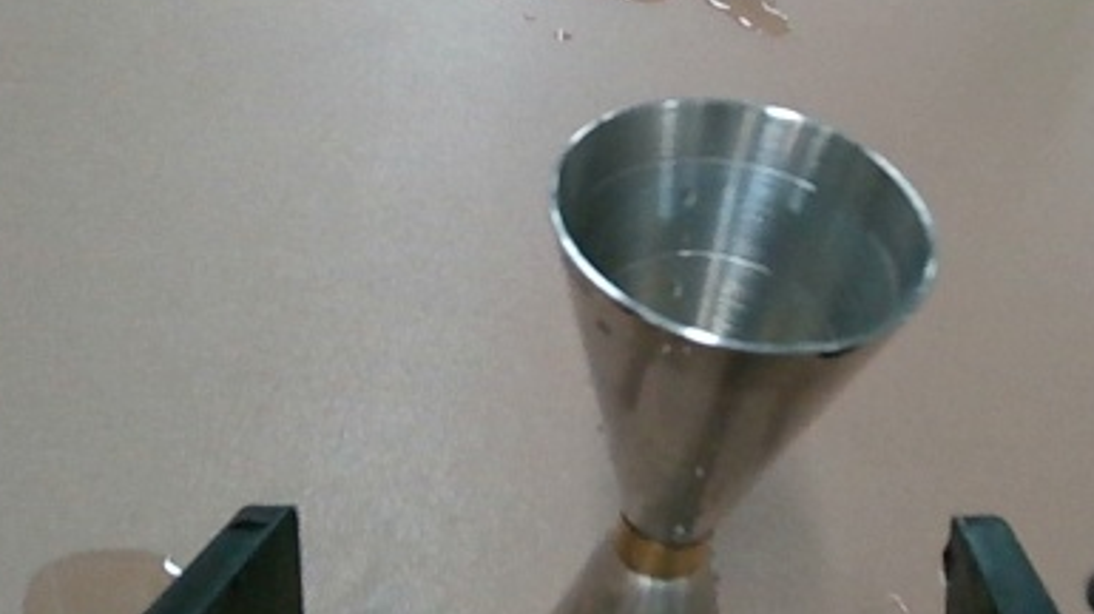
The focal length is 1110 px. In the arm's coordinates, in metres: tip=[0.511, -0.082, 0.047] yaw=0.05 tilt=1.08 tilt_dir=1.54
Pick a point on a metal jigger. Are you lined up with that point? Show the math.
Metal jigger: at (745, 248)
Spot straight below the gripper: (624, 570)
Offset right in the image ≈ 0.011 m
Offset up in the image ≈ 0.018 m
Image right, in the arm's axes = (cos(yaw), sin(yaw)) = (cos(0.05), sin(0.05)) = (0.999, 0.050)
Image up, in the arm's axes = (-sin(yaw), cos(yaw)) = (-0.050, 0.999)
Move = offset right × image right + offset up × image up = 0.011 × (0.999, 0.050) + 0.018 × (-0.050, 0.999) = (0.010, 0.019) m
New position = tip + move = (0.511, -0.082) + (0.010, 0.019) = (0.521, -0.063) m
Distance to move = √(0.010² + 0.019²) = 0.021 m
Lined up (within 0.02 m)? 0.021 ≥ 0.02, so no
